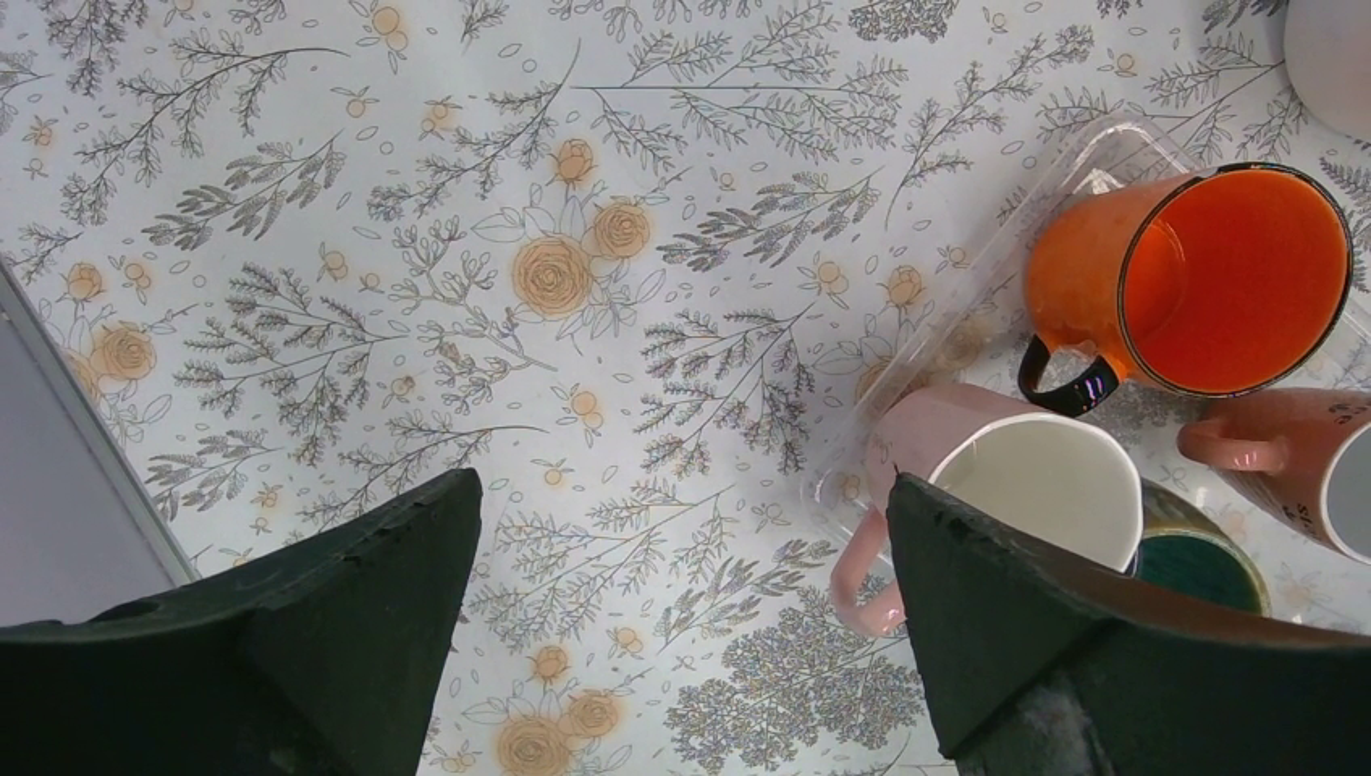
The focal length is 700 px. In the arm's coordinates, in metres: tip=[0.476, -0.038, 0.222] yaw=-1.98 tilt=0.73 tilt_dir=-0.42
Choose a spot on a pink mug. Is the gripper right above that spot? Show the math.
Pink mug: at (1282, 437)
Going straight down, the gripper lands at: (680, 376)
Error right in the picture ≈ 0.256 m
Error up in the picture ≈ -0.020 m
Picture right, in the arm's axes = (cos(yaw), sin(yaw)) = (cos(-1.98), sin(-1.98)) = (-0.398, -0.917)
Picture up, in the arm's axes = (-sin(yaw), cos(yaw)) = (0.917, -0.398)
Move = error right × picture right + error up × picture up = 0.256 × (-0.398, -0.917) + (-0.020) × (0.917, -0.398) = (-0.120, -0.227) m
New position = tip + move = (0.476, -0.038) + (-0.120, -0.227) = (0.356, -0.265) m
Length of the move = √((-0.120)² + (-0.227)²) = 0.257 m
Lined up (within 0.02 m)? 0.257 ≥ 0.02, so no
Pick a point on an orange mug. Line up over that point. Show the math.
Orange mug: at (1187, 278)
Going straight down, the gripper lands at: (680, 376)
Error right in the picture ≈ 0.244 m
Error up in the picture ≈ 0.049 m
Picture right, in the arm's axes = (cos(yaw), sin(yaw)) = (cos(-1.98), sin(-1.98)) = (-0.398, -0.917)
Picture up, in the arm's axes = (-sin(yaw), cos(yaw)) = (0.917, -0.398)
Move = error right × picture right + error up × picture up = 0.244 × (-0.398, -0.917) + 0.049 × (0.917, -0.398) = (-0.052, -0.243) m
New position = tip + move = (0.476, -0.038) + (-0.052, -0.243) = (0.424, -0.281) m
Length of the move = √((-0.052)² + (-0.243)²) = 0.249 m
Already lined up (within 0.02 m)? 0.249 ≥ 0.02, so no
